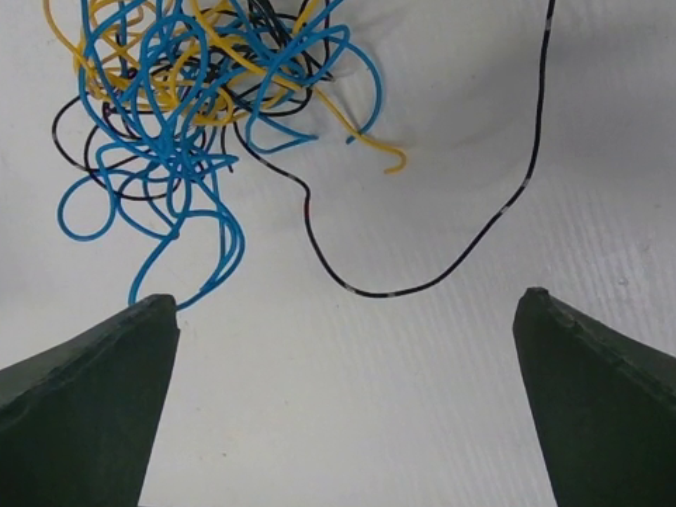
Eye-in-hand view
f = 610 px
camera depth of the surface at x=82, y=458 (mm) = 98
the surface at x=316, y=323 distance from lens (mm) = 271
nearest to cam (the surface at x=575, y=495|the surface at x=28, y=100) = surface at x=575, y=495
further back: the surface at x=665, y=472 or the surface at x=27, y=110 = surface at x=27, y=110
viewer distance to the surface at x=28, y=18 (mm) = 283
